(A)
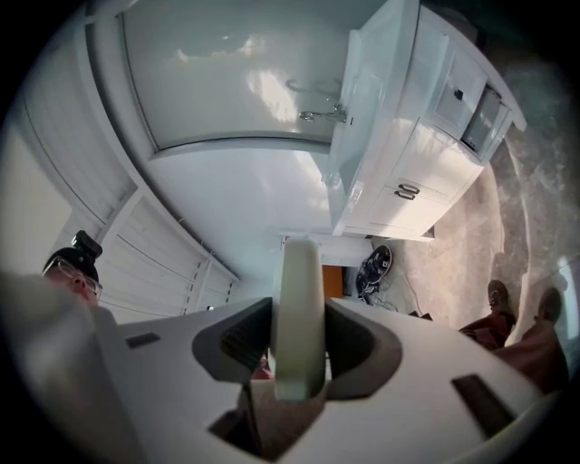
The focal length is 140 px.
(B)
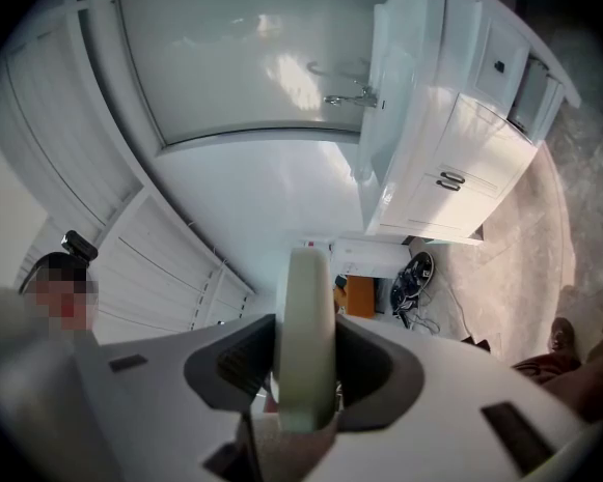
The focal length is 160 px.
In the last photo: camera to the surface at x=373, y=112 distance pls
25.0 inches
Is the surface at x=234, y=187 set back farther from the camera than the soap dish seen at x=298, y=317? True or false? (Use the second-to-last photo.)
True
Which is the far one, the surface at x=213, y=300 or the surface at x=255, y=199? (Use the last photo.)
The surface at x=213, y=300
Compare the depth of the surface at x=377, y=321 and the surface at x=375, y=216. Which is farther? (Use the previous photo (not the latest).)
The surface at x=375, y=216
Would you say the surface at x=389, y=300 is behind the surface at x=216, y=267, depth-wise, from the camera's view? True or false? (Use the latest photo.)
False
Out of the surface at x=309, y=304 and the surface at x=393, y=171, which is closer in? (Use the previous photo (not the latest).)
The surface at x=309, y=304
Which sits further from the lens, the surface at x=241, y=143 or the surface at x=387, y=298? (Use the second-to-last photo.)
The surface at x=387, y=298
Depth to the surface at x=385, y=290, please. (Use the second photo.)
76.3 inches
